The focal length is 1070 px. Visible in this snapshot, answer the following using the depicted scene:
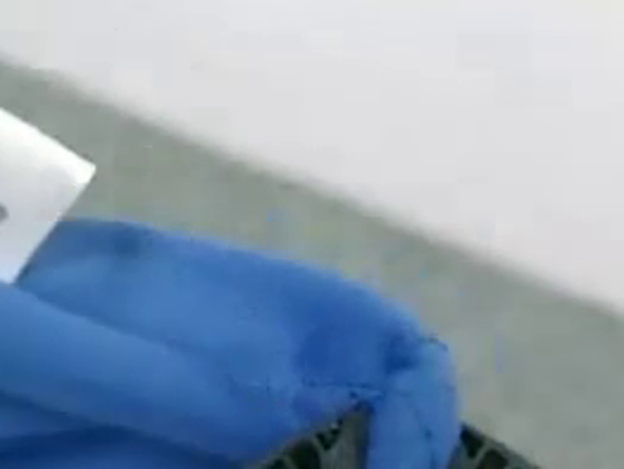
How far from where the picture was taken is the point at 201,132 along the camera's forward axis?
0.581 metres

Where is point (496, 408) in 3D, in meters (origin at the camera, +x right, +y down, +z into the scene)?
(0.092, 0.087, 0.530)

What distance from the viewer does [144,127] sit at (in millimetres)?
568

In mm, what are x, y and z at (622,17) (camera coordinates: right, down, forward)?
(153, -108, 519)

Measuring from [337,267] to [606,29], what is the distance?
7.16 inches

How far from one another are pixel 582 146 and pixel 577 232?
2.38 inches

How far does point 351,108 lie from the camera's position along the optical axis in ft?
1.901

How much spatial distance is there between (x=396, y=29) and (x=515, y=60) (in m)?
0.063

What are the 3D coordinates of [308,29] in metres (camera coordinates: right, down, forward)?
(-0.001, -0.103, 0.549)

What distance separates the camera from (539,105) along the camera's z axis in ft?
1.835

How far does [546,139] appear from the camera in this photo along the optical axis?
572 millimetres

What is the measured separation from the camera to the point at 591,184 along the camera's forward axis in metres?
0.587

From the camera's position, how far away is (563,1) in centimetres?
51.8

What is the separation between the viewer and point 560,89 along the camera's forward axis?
21.69 inches

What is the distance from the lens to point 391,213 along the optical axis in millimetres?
597

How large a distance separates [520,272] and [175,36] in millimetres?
225
